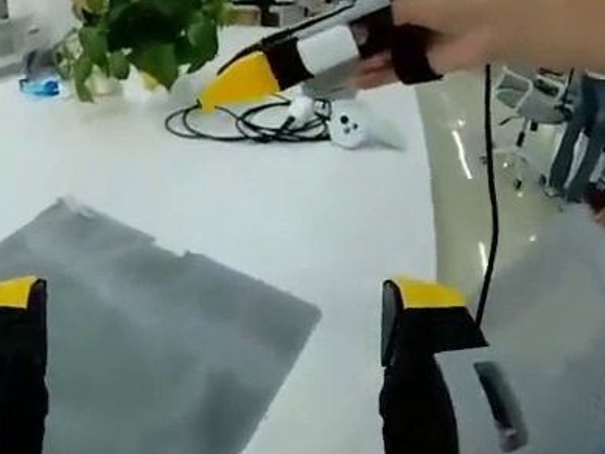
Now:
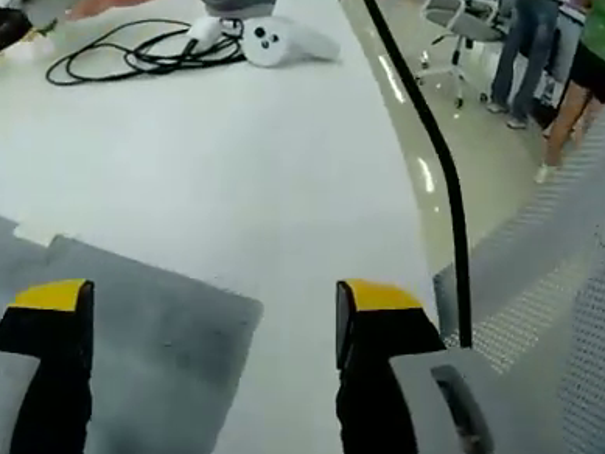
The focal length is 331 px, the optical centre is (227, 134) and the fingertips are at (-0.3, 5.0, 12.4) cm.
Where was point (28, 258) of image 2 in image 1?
[163, 263]
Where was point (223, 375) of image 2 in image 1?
[287, 352]
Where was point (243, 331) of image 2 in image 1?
[305, 327]
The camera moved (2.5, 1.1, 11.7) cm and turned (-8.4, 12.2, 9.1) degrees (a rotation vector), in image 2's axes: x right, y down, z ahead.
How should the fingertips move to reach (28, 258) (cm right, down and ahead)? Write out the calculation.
Same point in image 1: (163, 263)
Lens distortion: too large to triangulate
Estimated depth ~ 18.8 cm
Right of the camera ~ -13.8 cm
Down from the camera ~ 8.7 cm
Offset = (right, down, depth) - fingertips = (-13.8, 8.7, 18.8) - (-0.3, 5.0, 12.4) = (-13.5, 3.7, 6.4) cm
Between the fingers? no
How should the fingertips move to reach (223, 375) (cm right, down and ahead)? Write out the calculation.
Same point in image 1: (287, 352)
Lens distortion: large, but it has little effect on this depth
With the camera's turn undone = (287, 352) rotated by (8.4, -12.2, -9.1) degrees = (241, 279)
Disparity in y = 279 - 375 = -96 px
Pixels from centre = 279 - 134 = 145 px
Depth = (focal length * move down - pixels from centre * move ahead) / disparity = (331 * 1.1 - 145 * 11.7) / (-96) = (364.1 - 1696.5) / (-96) = -1332.4 / (-96) = 13.9 cm
Right of the camera ~ -0.2 cm
Down from the camera ~ 12.6 cm
Offset = (right, down, depth) - fingertips = (-0.2, 12.6, 13.9) - (-0.3, 5.0, 12.4) = (0.1, 7.6, 1.5) cm
Between the fingers? no
